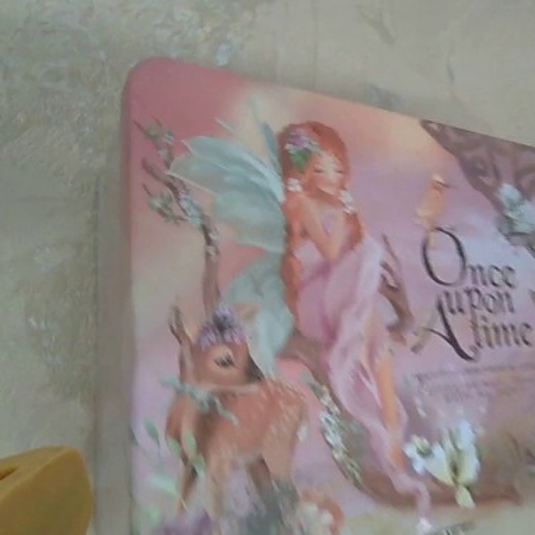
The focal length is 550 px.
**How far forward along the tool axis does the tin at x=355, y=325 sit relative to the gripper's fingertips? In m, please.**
0.110 m

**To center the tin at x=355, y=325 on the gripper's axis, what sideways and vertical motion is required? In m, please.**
left 0.002 m, down 0.039 m

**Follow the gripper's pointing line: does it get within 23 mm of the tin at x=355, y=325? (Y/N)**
N

